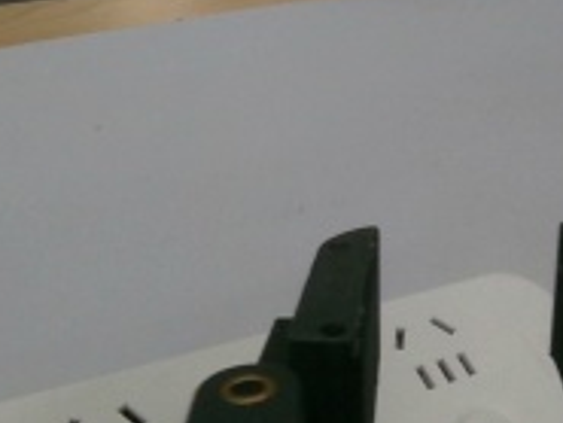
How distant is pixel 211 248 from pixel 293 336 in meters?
0.177

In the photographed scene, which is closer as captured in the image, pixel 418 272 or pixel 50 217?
pixel 418 272

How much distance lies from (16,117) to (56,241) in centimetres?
8.7

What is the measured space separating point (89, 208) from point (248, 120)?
0.287 ft

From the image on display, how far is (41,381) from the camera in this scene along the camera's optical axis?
20.7cm

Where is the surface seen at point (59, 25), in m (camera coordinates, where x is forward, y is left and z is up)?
(0.411, 0.123, 0.105)

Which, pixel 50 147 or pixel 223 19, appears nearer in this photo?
pixel 50 147

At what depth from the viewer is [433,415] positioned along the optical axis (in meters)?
0.160

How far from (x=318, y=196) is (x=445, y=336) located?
11.0 centimetres

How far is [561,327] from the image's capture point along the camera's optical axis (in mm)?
98

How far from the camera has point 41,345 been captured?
8.55 inches

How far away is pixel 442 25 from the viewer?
1.364ft

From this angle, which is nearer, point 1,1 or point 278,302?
point 278,302

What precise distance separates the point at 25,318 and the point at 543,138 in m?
0.241

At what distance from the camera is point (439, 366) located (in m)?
0.172

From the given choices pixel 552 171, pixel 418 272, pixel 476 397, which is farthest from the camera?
pixel 552 171

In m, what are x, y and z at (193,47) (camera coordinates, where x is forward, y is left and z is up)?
(0.373, 0.045, 0.088)

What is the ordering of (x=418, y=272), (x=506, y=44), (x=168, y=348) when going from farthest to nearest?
(x=506, y=44)
(x=418, y=272)
(x=168, y=348)

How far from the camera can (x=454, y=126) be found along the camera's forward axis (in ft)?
1.058

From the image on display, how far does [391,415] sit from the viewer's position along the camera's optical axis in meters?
0.161

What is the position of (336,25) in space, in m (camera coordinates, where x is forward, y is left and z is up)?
(0.405, -0.034, 0.112)

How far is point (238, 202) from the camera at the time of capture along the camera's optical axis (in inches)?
10.75
